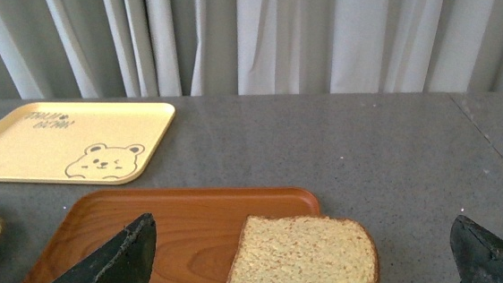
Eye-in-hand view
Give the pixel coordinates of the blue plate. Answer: I don't see a blue plate.
